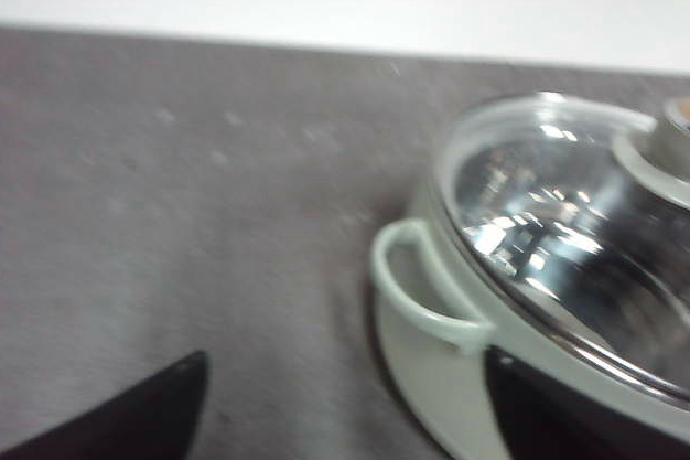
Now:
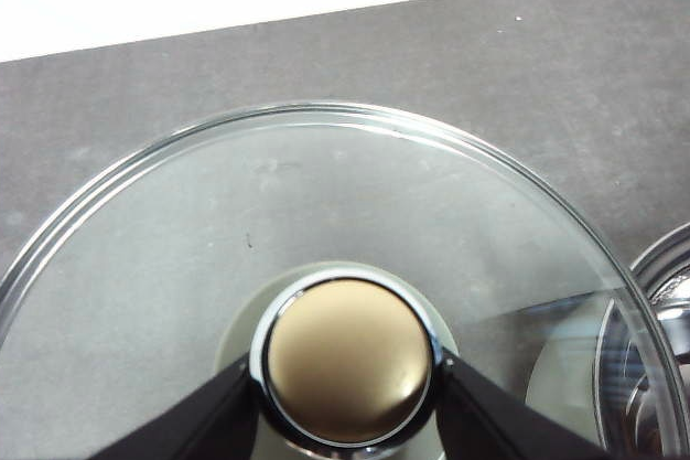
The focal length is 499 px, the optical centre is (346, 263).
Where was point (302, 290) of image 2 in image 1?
moved
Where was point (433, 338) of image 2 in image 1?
moved
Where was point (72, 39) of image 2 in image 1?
out of view
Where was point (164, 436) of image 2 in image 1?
on the gripper
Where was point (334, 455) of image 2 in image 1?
moved
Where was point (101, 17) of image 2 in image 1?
out of view
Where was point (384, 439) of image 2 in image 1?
moved
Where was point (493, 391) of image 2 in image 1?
on the gripper
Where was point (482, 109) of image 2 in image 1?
[365, 111]
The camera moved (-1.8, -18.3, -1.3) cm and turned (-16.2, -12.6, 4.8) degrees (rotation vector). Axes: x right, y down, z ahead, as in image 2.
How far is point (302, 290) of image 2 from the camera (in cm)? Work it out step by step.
Same point in image 1: it moved, so can't triangulate
Depth ≈ 11.4 cm
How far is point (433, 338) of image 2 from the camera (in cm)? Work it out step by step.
Same point in image 1: it moved, so can't triangulate
Depth ≈ 11.1 cm
